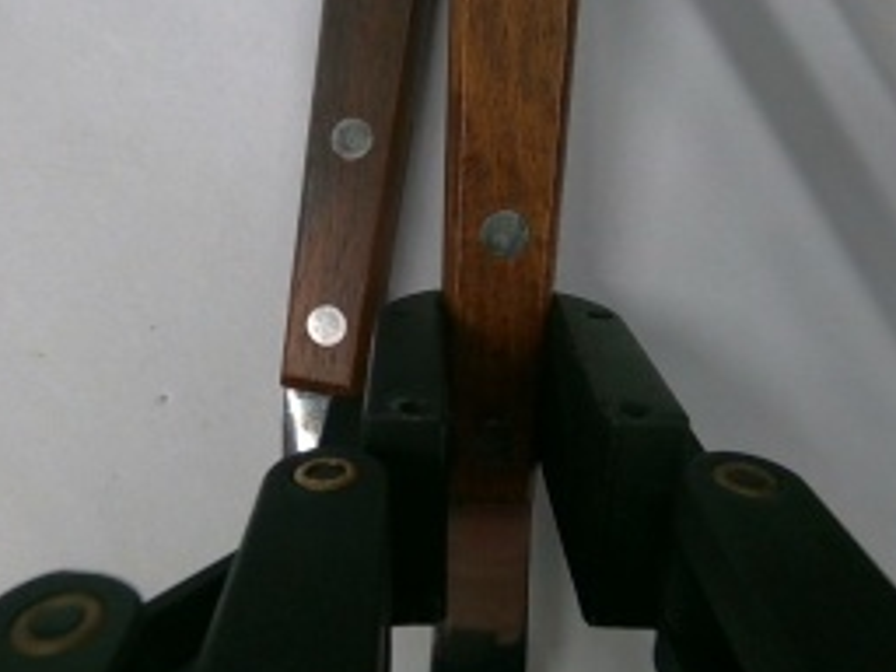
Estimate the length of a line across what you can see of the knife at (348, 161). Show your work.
Actual size ≈ 1.4 cm
Edge pixels: (305, 157), (402, 168)
Size in the image = √((402 - 305)² + (168 - 157)²) = 98 px
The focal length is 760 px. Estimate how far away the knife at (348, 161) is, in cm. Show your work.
Depth = focal length · actual size / size in the image = 760 · 1.4 / 98 = 10.9 cm
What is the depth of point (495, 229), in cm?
8.6
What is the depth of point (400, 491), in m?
0.07
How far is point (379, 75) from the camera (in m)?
0.11
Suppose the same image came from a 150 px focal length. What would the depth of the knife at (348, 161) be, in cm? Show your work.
Depth = focal length · actual size / size in the image = 150 · 1.4 / 98 = 2.1 cm
